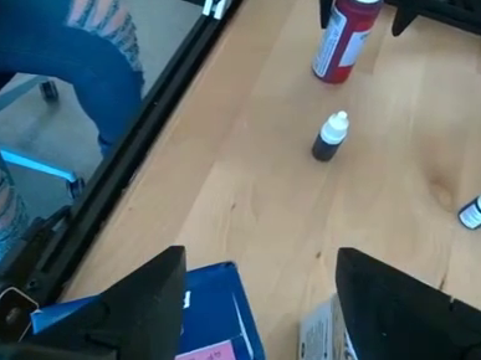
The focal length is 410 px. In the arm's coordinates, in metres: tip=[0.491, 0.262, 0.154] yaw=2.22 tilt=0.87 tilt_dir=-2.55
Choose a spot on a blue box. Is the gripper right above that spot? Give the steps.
Blue box: at (220, 358)
Where the gripper would land: (251, 301)
Gap right in the picture ~ -0.011 m
Gap up in the picture ~ -0.019 m
Picture right, in the arm's axes = (cos(yaw), sin(yaw)) = (cos(2.22), sin(2.22)) = (-0.605, 0.797)
Picture up, in the arm's axes = (-sin(yaw), cos(yaw)) = (-0.797, -0.605)
Move = gap right * picture right + gap up * picture up = -0.011 * (-0.605, 0.797) + (-0.019) * (-0.797, -0.605) = (0.022, 0.003) m
Goal = tip + move = (0.491, 0.262) + (0.022, 0.003) = (0.513, 0.265) m
Length of the move = sqrt(0.022**2 + 0.003**2) = 0.022 m
Lined up (within 0.02 m)? 0.022 >= 0.02, so no
